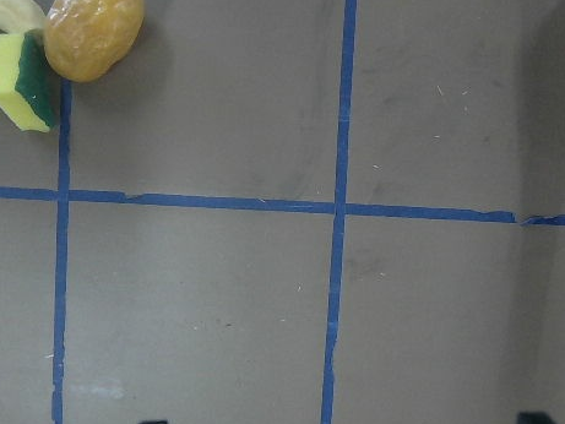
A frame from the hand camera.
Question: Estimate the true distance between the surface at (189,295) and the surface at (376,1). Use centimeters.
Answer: ~30 centimeters

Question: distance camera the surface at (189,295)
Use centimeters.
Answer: ~51 centimeters

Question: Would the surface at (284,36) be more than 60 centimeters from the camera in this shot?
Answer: Nope

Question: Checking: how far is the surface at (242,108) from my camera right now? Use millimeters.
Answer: ~498 millimeters

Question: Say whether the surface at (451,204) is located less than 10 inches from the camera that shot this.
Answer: Nope

